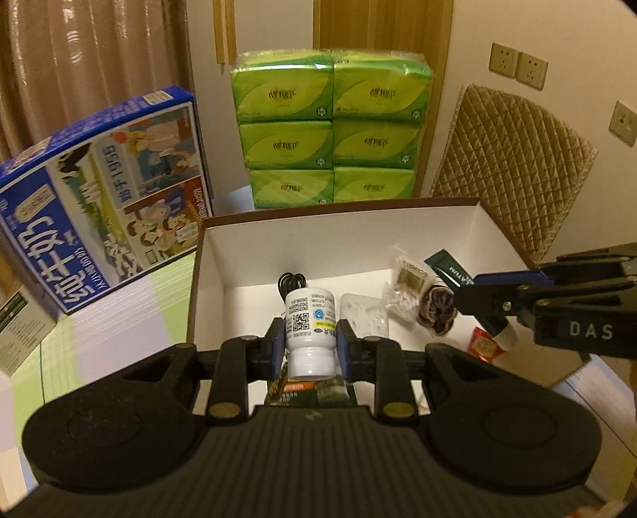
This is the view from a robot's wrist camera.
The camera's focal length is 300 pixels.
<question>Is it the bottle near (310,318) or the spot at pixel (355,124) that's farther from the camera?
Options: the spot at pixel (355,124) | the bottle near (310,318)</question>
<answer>the spot at pixel (355,124)</answer>
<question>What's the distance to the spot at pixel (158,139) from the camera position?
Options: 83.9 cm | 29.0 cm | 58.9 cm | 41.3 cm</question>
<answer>29.0 cm</answer>
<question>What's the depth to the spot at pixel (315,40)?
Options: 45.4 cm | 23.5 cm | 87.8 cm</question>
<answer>45.4 cm</answer>
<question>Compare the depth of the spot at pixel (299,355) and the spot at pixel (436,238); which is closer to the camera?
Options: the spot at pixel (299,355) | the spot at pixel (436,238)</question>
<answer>the spot at pixel (299,355)</answer>
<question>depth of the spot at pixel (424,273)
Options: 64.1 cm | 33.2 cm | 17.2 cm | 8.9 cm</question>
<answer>33.2 cm</answer>
